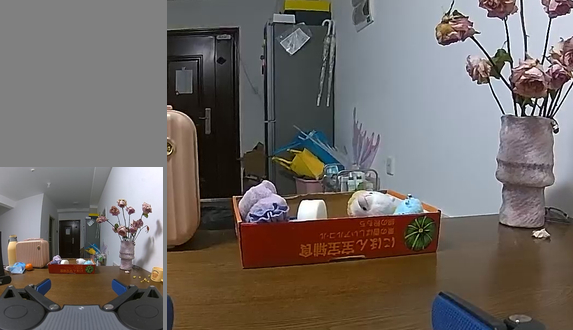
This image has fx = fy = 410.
Q1. I need to know which is nearer the camera, the red box at x=339, y=237 or the table at x=306, y=300.
Options: the table | the red box
A1. the table

Q2. I want to know how far the spot at pixel x=185, y=4 is from the camera.
Options: 2.64 m | 4.33 m | 1.61 m
A2. 4.33 m

Q3. What's the range from the camera to the spot at pixel x=210, y=100?
Options: 7.82 m | 4.61 m | 2.72 m | 13.27 m
A3. 4.61 m

Q4. The spot at pixel x=207, y=247 or the spot at pixel x=247, y=20, which one's closer?
Options: the spot at pixel x=247, y=20 | the spot at pixel x=207, y=247
A4. the spot at pixel x=207, y=247

